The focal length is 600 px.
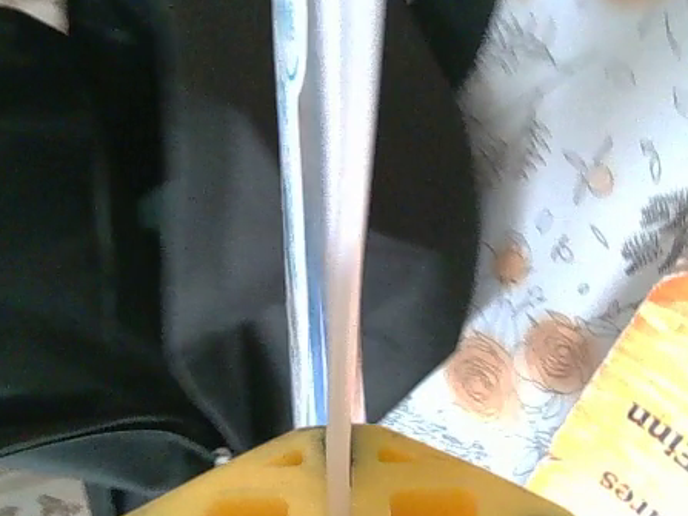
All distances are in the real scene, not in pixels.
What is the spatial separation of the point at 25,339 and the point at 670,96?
0.821 ft

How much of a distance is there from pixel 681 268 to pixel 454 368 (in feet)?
0.399

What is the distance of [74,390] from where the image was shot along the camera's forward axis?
0.247 metres

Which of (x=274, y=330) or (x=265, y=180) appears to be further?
(x=274, y=330)

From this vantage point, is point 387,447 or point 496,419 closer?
point 387,447

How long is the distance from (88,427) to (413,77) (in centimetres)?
18.8

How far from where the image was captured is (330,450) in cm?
7.2

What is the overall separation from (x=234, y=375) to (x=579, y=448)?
0.380 ft

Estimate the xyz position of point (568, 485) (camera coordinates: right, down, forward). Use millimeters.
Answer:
(70, 71, 192)

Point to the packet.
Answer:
[330, 136]

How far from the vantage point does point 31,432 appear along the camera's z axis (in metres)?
0.241

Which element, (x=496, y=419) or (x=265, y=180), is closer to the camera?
(x=265, y=180)

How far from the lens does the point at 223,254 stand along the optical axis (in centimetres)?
19.2

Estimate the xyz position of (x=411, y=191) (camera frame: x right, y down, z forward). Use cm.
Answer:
(2.2, -2.1, 19.4)

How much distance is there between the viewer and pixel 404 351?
0.226 metres

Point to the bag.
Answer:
[65,197]

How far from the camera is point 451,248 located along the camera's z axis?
205mm

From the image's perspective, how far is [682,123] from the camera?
6.87 inches

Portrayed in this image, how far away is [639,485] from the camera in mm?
175
